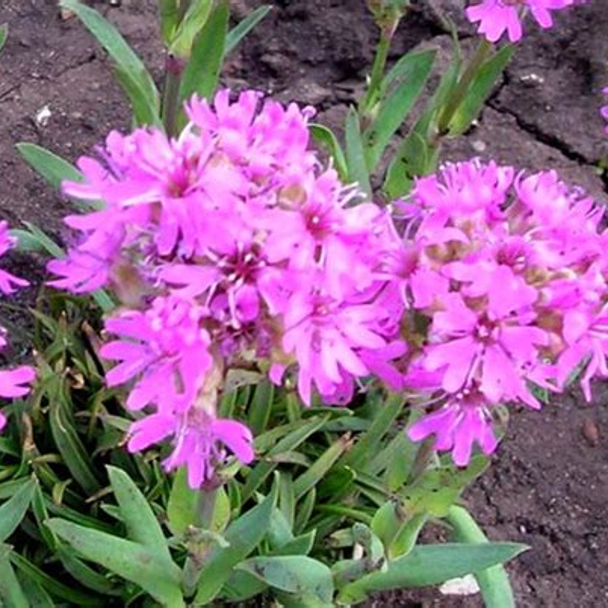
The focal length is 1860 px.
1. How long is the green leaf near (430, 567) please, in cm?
3.0
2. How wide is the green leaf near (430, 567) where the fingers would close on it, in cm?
0.6
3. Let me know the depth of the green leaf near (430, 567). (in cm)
29.6
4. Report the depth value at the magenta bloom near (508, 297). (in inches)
9.1
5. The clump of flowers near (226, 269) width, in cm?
4.5
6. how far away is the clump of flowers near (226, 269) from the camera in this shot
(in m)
0.223
